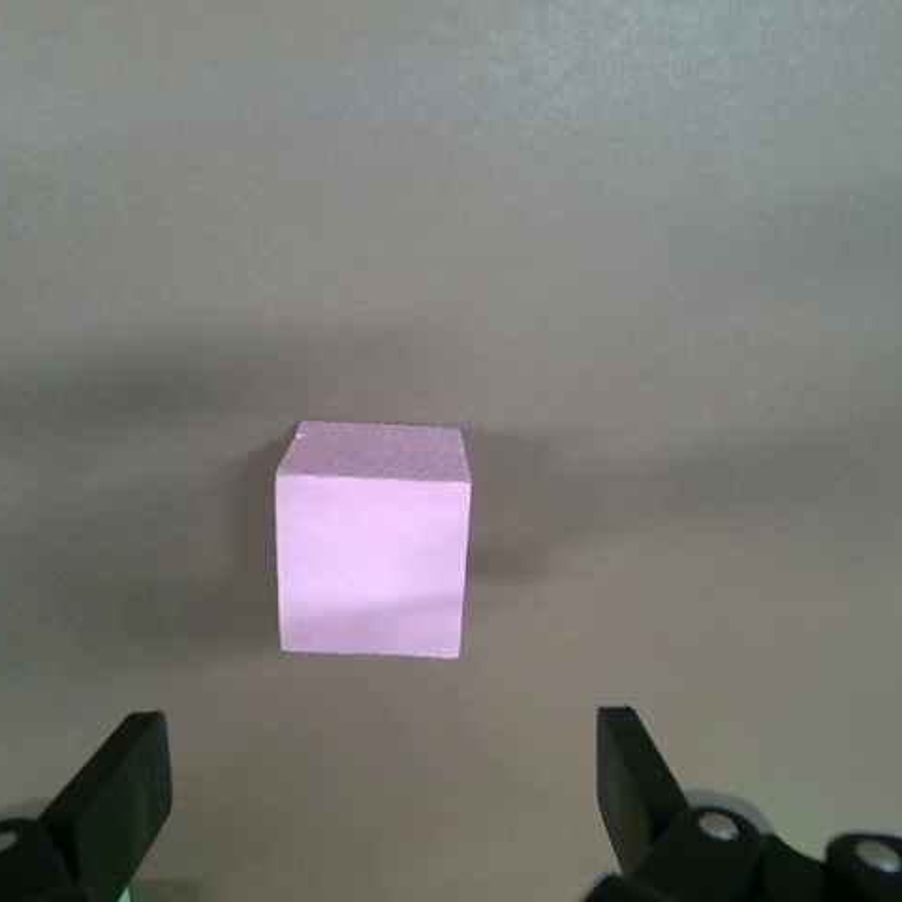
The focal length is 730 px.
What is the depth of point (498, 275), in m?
0.25
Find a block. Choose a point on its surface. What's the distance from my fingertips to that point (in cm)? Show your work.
Where the fingertips would meet: at (385, 718), depth ≈ 16.4 cm
Block: at (374, 538), depth ≈ 21.3 cm
Forward = object depth - fingertip depth = 21.3 - 16.4 = 4.9 cm
Right of the fingertips ≈ -0.6 cm
Down from the fingertips ≈ -3.5 cm
Total distance = √(forward² + right² + down²) = √(4.9² + (-0.6)² + (-3.5)²) = 6.1 cm
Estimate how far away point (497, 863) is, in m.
0.34
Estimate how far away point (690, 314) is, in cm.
25.9
